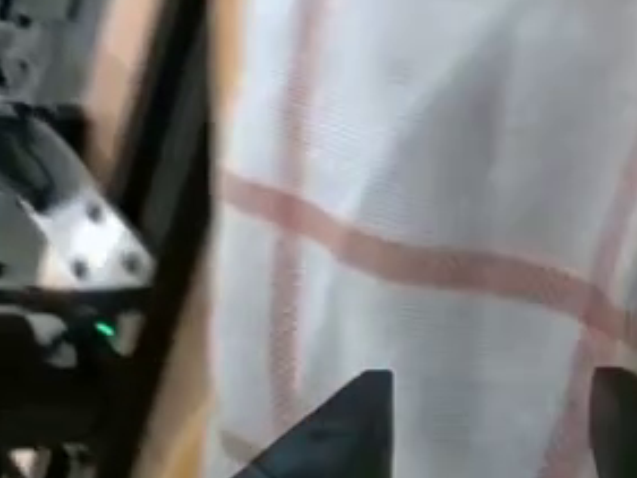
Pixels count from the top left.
Query: 80 centimetres — is the spot at pixel (141, 177) closer than that to the camera? Yes or no?
Result: yes
Query: Which sits further from the lens, the spot at pixel (39, 295) or the spot at pixel (474, 272)? Answer in a sentence.
Result: The spot at pixel (39, 295) is further.
Query: distance from camera to the spot at pixel (198, 35) in cm? Answer in a sentence.
Result: The depth is 32.8 centimetres.
Query: Given the spot at pixel (73, 272) and the spot at pixel (581, 182), return the one closer to the camera. Tell me briefly.
Result: Looks like the spot at pixel (581, 182).
Query: In this photo, does the spot at pixel (37, 422) lie less than 14 centimetres from the point the shot was taken from? Yes or no?
Result: no
